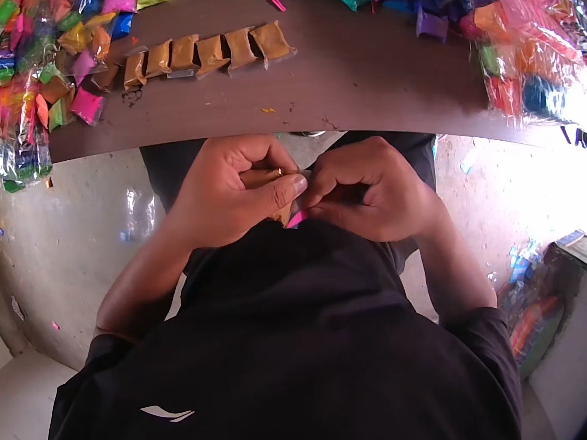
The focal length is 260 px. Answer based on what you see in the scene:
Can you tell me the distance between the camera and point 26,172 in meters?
0.306

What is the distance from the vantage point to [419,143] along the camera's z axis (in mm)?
431

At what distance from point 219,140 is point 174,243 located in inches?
3.80

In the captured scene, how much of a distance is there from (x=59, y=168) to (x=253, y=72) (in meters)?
1.428

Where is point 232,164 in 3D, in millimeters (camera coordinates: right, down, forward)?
(-48, -44, 199)

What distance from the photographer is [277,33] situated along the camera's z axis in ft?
0.959

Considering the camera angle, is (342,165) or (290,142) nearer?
(342,165)

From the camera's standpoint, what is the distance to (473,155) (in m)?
0.991

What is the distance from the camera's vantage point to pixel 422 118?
0.349 m

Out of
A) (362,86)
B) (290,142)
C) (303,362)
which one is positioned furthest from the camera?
(290,142)

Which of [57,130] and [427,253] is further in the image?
[57,130]

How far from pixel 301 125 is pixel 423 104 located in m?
0.200

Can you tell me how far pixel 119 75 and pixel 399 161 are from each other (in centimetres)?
44.2

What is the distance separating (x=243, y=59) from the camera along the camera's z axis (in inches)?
12.04

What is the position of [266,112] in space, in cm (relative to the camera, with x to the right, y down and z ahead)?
(-3.5, -15.1, 34.4)

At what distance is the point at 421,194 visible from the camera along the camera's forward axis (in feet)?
0.698

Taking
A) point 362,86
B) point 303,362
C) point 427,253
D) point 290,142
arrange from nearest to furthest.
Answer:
point 303,362 < point 427,253 < point 362,86 < point 290,142

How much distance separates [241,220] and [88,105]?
39.2 cm

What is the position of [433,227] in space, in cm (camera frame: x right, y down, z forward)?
(14.1, 0.9, 23.3)

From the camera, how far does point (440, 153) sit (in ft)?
3.259

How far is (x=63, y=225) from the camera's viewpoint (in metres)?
1.097

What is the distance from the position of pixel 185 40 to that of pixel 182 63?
1.51 inches
